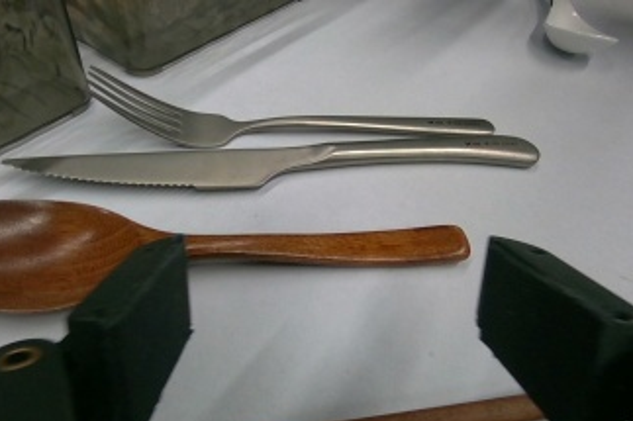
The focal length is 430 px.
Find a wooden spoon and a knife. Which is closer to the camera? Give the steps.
Wooden spoon: at (12, 257), depth ≈ 12.5 cm
Knife: at (232, 169), depth ≈ 17.3 cm
Comparison: 12.5 < 17.3
Closer to the camera: wooden spoon
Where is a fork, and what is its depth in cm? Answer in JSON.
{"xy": [189, 128], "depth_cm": 18.7}
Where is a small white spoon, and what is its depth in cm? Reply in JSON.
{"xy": [577, 38], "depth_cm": 26.7}
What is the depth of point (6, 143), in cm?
16.9
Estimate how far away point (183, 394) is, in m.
0.121
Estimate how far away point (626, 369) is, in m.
0.064
